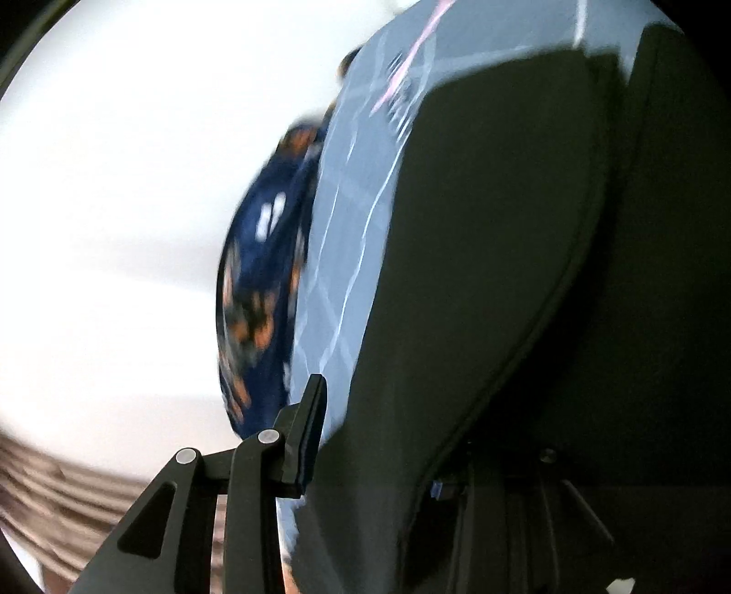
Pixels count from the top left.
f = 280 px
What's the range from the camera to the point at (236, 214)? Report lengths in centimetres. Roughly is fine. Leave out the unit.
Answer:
50
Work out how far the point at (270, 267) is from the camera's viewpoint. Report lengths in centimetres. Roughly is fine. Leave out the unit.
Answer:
44
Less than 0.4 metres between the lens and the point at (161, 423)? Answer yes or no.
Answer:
no
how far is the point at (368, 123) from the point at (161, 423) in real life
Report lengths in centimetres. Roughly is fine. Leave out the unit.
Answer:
107
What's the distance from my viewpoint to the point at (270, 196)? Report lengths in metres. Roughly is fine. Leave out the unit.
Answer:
0.46
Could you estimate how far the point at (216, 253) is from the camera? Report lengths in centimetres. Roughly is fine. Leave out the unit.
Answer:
55
